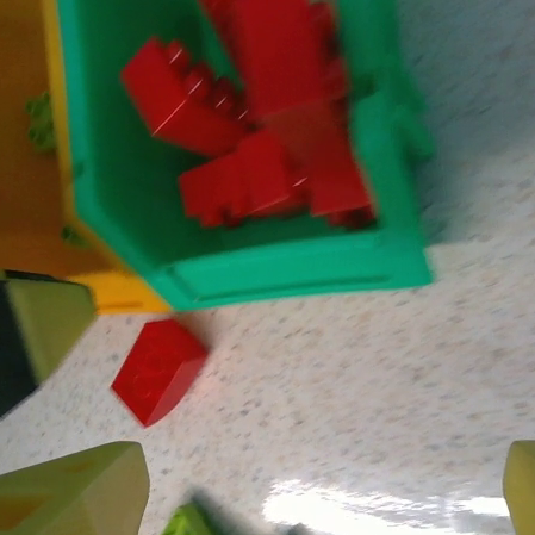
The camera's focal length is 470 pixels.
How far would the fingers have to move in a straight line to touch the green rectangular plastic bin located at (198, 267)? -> That's about 4.7 in.
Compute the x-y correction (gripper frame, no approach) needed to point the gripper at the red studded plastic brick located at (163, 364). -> The in-plane displacement from the gripper axis to the red studded plastic brick located at (163, 364) amounts to 3.2 in left and 2.6 in down.
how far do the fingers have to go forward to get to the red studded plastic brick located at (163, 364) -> Around 5.0 in forward.
